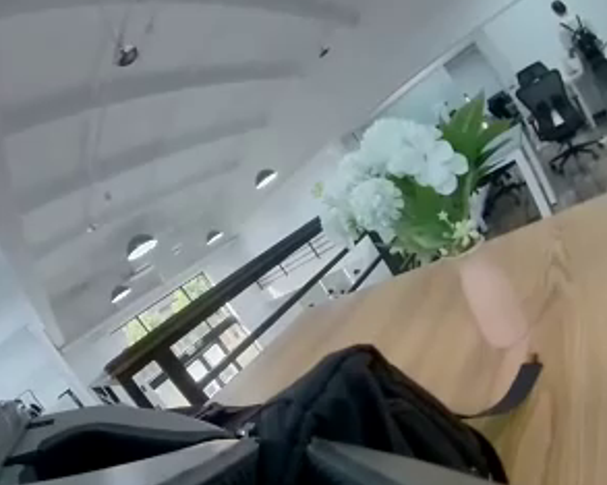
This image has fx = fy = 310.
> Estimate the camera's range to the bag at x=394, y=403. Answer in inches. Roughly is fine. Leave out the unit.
5
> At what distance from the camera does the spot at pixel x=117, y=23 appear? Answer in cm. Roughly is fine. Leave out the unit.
236
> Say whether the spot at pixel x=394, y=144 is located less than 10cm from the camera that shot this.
no
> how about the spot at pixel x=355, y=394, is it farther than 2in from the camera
yes
